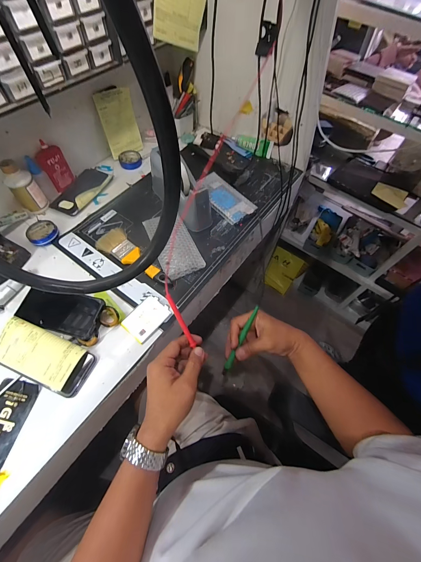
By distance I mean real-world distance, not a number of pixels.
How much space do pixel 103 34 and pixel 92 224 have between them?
0.354m

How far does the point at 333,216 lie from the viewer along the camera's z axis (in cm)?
117.0

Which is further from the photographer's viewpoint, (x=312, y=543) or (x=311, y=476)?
(x=311, y=476)

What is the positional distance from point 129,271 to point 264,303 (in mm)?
1148

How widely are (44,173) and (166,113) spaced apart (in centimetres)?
54.2

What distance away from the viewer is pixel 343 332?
50.93 inches

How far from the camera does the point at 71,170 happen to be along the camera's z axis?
2.114 ft

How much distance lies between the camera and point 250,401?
115.1 cm

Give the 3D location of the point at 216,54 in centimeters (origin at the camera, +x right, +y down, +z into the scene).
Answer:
(1.6, -58.5, 64.3)

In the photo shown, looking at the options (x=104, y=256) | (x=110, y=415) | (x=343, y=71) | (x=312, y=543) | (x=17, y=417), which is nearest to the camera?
(x=312, y=543)

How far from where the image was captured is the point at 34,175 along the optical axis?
571mm

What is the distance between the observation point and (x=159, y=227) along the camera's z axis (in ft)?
0.914

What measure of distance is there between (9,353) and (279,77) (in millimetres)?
807

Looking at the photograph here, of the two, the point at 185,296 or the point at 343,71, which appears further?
the point at 343,71

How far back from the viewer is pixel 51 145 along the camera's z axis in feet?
1.913

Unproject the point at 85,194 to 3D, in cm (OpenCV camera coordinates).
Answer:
(-30.4, -21.0, 60.6)

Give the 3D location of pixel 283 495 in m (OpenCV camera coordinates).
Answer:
(0.077, 0.226, 0.263)

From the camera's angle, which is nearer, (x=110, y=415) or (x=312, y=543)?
(x=312, y=543)

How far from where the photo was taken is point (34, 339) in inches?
16.84

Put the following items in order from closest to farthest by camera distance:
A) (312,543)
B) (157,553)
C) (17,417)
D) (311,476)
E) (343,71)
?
(312,543), (311,476), (157,553), (17,417), (343,71)

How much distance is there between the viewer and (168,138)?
21.6 centimetres

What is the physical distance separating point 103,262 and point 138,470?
0.385 metres

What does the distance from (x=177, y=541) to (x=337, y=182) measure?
1058mm
